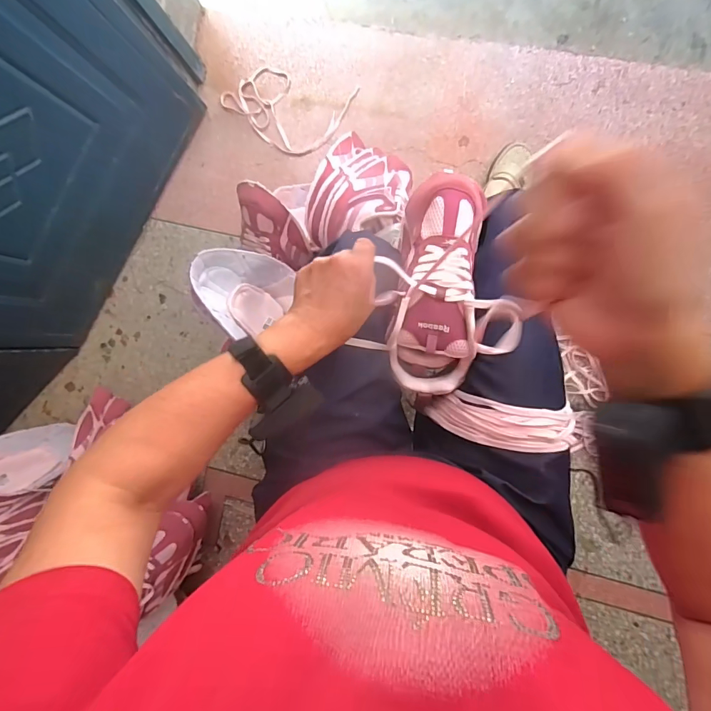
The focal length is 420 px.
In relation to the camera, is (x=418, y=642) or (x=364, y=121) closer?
(x=418, y=642)

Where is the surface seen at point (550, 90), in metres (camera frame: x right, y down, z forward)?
(0.424, -0.578, 0.917)

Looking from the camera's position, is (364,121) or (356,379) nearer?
(356,379)

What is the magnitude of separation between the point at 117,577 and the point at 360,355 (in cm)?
30.0

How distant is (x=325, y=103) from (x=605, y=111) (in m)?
0.61

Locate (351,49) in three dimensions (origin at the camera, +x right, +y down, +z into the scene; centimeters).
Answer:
(-0.9, -70.5, 96.9)

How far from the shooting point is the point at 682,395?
0.690 feet

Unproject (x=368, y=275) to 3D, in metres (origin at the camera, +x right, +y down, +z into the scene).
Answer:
(0.012, -0.073, 0.382)

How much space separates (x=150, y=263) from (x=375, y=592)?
98.9 centimetres

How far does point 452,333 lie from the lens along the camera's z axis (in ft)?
1.52

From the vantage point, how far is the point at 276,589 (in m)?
0.21

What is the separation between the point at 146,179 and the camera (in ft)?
3.07

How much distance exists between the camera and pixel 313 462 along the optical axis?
49.2 cm

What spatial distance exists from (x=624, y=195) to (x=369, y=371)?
0.32 metres

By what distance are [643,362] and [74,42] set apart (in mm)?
913

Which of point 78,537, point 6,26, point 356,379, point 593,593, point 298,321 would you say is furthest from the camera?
point 593,593

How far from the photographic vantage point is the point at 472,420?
476 millimetres

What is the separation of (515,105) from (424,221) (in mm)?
651

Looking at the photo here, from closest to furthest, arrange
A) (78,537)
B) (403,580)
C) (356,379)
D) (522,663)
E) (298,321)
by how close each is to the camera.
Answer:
(522,663) < (403,580) < (78,537) < (298,321) < (356,379)

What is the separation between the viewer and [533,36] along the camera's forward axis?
0.95m

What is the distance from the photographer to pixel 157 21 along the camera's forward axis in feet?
2.76

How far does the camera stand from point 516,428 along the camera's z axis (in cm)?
45.3

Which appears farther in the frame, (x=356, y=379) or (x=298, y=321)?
(x=356, y=379)
